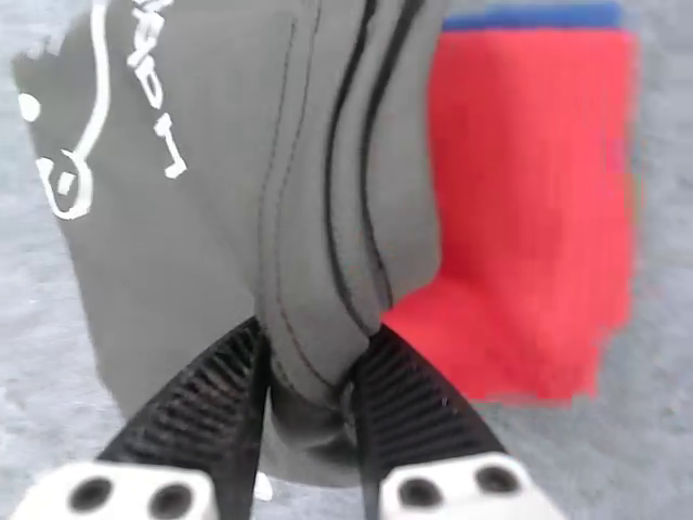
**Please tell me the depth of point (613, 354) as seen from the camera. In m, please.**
0.236 m

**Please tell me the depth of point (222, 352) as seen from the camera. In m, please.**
0.110 m

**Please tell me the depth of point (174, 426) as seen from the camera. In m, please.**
0.088 m

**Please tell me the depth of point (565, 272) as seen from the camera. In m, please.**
0.175 m

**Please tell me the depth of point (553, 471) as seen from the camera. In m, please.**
0.247 m

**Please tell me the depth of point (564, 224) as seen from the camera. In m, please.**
0.170 m

